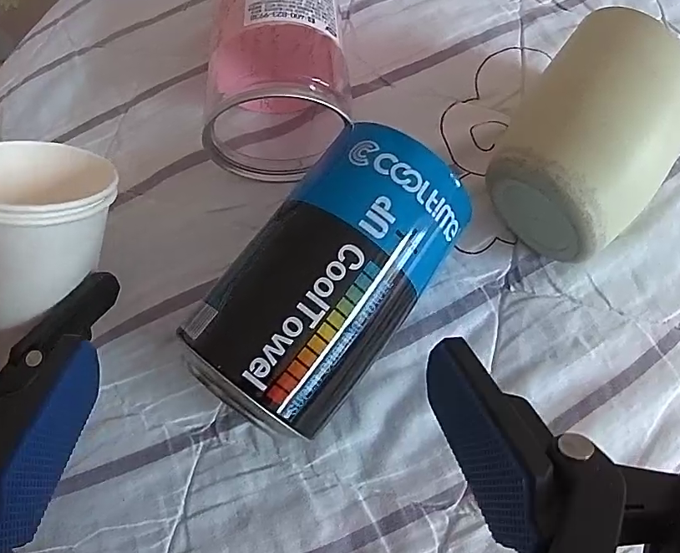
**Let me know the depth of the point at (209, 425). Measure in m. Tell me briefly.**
That's 0.212 m.

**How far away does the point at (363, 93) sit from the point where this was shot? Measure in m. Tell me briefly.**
Estimated at 0.267 m.

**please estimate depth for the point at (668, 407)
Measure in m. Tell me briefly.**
Estimated at 0.196 m.

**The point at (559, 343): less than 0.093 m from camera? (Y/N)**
N

